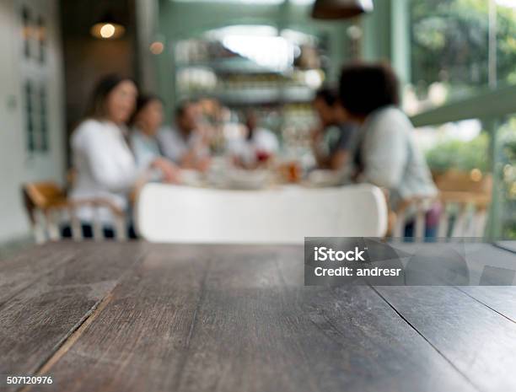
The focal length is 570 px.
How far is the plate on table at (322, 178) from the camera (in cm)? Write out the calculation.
Edges: (306, 177), (343, 179)
Physical size ~ 22.9 cm
Size in the image = sqrt((343 - 306)**2 + (179 - 177)**2) = 37 px
Distance = focal length * physical size / size in the image = 570 * 22.9 / 37 = 352.8 cm
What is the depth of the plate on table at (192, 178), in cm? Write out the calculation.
Edges: (179, 177), (204, 179)
Physical size ~ 15.7 cm
Size in the image = sqrt((204 - 179)**2 + (179 - 177)**2) = 25 px
Distance = focal length * physical size / size in the image = 570 * 15.7 / 25 = 358.0 cm
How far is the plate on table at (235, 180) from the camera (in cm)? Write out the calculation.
Edges: (207, 179), (271, 179)
Physical size ~ 31.5 cm
Size in the image = 271 - 207 = 64 px
Distance = focal length * physical size / size in the image = 570 * 31.5 / 64 = 280.5 cm
